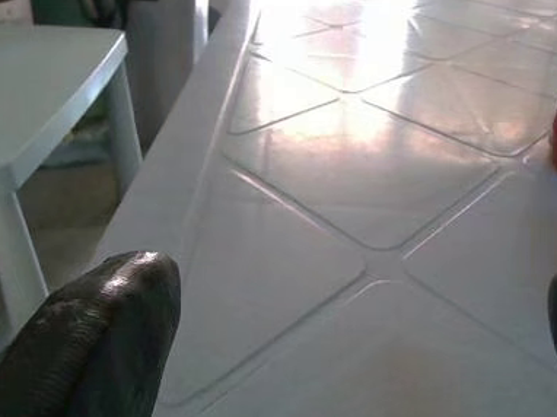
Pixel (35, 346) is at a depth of 7 cm.
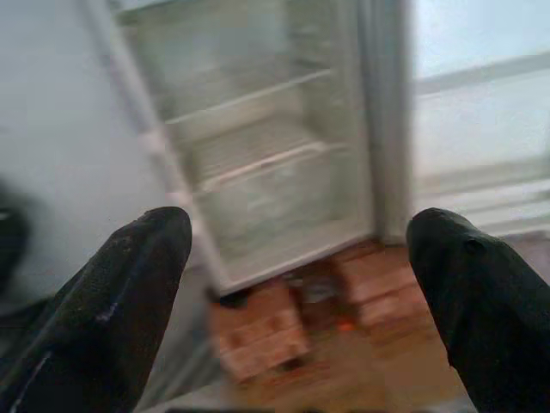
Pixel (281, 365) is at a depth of 89 cm.
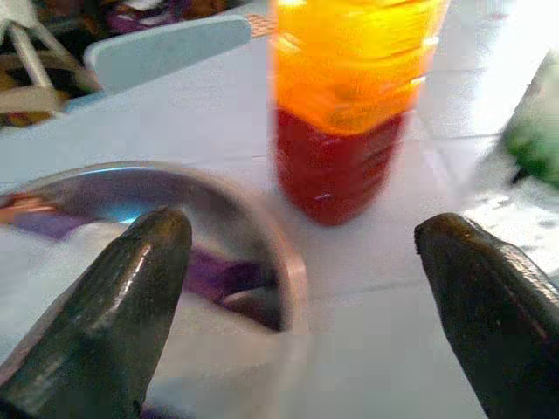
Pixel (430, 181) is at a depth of 22 cm.
